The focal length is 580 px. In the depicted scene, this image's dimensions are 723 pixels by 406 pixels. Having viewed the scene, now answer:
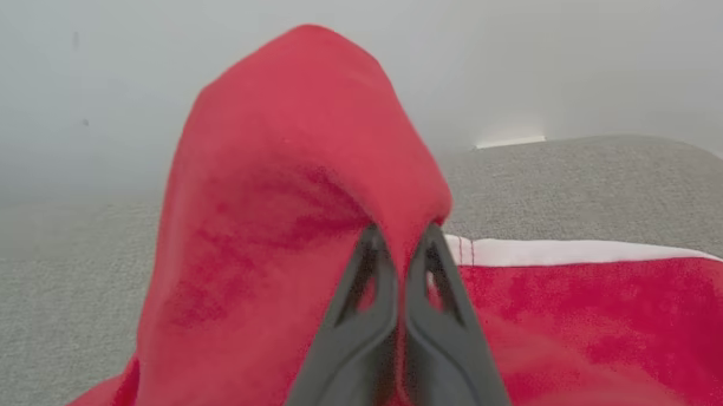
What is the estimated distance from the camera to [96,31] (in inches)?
21.27

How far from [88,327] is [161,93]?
33.6 centimetres

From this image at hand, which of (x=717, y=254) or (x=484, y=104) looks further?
(x=484, y=104)

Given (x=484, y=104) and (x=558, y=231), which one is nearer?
(x=558, y=231)

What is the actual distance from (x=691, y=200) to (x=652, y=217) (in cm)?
3.7

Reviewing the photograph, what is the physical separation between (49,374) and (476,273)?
21.0 centimetres

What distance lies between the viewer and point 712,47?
57.0 centimetres

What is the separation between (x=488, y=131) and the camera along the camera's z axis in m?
0.629

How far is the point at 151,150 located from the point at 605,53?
480mm

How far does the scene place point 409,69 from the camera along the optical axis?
576 millimetres

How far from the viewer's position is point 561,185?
36.8 centimetres

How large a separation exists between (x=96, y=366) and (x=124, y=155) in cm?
39.2

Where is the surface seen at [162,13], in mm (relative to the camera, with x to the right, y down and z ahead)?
(-178, -170, 532)

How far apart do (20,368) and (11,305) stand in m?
0.050

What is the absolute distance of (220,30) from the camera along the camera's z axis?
544mm

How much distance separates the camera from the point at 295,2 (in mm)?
529

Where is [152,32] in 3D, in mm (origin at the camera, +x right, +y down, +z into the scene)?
(-190, -156, 543)

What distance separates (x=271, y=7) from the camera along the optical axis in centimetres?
53.2

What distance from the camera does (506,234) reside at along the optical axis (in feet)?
1.075

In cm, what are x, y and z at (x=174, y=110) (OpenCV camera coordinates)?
(-18.7, -9.3, 59.5)
